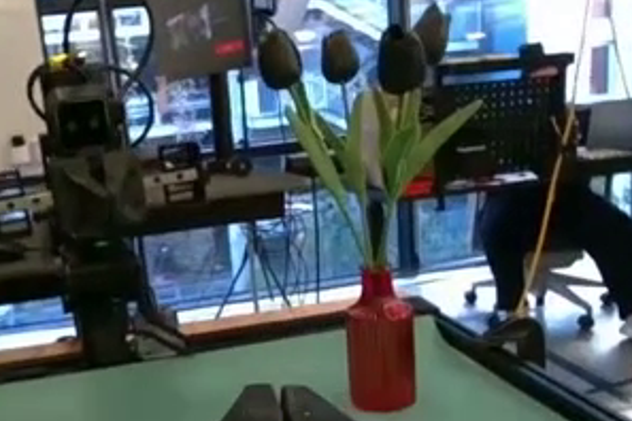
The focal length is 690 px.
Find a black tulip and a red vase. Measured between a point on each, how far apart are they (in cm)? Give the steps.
Black tulip: pixel (403, 71), depth: about 46.1 cm
Red vase: pixel (384, 383), depth: about 60.2 cm
Gap in the image plane: about 22.8 cm
Depth gap = 60.2 - 46.1 = 14.1 cm
Straight-line distance = sqrt(gap in the image plane^2 + depth gap^2) = sqrt(22.8^2 + 14.1^2) = 26.8 cm
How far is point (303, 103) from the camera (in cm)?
57.5
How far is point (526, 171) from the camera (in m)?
2.46
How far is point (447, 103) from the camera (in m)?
2.36
